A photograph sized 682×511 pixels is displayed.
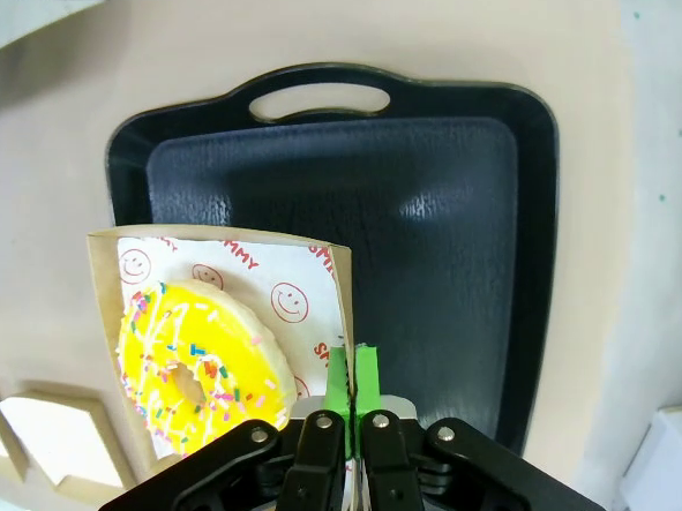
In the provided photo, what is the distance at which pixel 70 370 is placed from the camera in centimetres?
32.7

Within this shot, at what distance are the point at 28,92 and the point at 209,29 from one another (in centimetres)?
17.1

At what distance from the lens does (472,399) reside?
0.303 metres

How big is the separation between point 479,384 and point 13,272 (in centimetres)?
41.8

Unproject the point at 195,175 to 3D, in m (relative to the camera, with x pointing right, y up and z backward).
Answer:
(-0.098, 0.053, -0.266)

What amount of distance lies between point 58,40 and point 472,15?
30.8 cm

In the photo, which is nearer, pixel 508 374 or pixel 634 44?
pixel 508 374

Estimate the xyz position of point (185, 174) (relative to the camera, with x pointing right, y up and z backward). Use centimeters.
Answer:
(-10.5, 5.5, -26.6)

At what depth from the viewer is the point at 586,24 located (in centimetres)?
22.4

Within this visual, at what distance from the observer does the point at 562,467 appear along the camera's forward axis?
0.328m

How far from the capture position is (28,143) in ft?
0.880

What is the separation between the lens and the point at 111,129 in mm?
263

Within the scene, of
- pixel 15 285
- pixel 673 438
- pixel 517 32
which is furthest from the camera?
pixel 673 438

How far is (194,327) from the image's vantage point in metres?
0.158

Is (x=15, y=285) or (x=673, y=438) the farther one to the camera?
(x=673, y=438)

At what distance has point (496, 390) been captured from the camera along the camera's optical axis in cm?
30.0

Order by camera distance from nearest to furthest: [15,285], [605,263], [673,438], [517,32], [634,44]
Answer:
[517,32], [605,263], [15,285], [634,44], [673,438]

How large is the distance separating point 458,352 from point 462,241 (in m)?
0.083

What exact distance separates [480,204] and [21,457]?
1.936 feet

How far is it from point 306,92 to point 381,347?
0.181 m

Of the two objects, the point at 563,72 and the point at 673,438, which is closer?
the point at 563,72

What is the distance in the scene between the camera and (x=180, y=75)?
0.251 meters

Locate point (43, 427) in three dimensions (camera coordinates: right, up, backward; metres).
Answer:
(-0.310, -0.177, -0.329)
